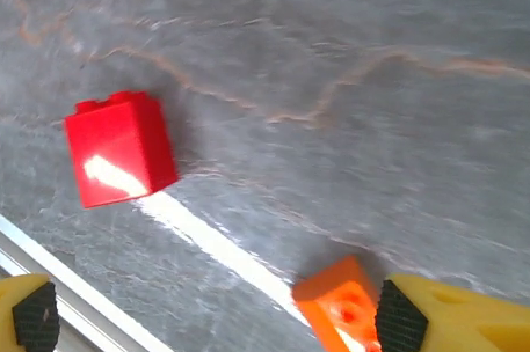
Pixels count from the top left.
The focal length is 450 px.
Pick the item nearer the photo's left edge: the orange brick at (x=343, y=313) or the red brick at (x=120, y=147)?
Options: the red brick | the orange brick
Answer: the red brick
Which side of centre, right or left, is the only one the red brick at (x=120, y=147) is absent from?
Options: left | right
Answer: right
